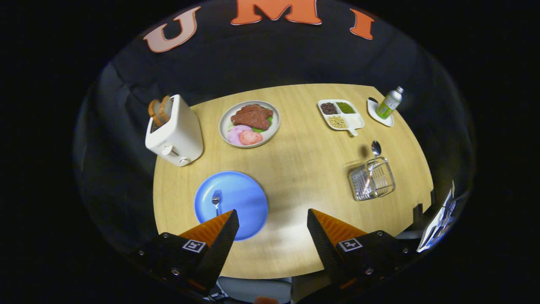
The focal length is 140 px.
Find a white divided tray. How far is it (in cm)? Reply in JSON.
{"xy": [341, 115], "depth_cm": 42.5}
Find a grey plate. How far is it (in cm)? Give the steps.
Pixel: (268, 134)
Endpoints: (218, 128), (280, 119)
Apparent size = √((280 − 218)² + (128 − 119)²) = 63 px
Physical size ≈ 20.1 cm
Depth = focal length × physical size / apparent size = 140 × 20.1 / 63 = 44.7 cm
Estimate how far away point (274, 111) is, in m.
0.440
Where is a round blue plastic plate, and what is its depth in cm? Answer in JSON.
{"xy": [244, 196], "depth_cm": 32.3}
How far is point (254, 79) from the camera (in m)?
0.519
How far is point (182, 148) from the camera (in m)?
0.313
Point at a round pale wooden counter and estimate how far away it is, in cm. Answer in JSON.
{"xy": [303, 156], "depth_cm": 37.4}
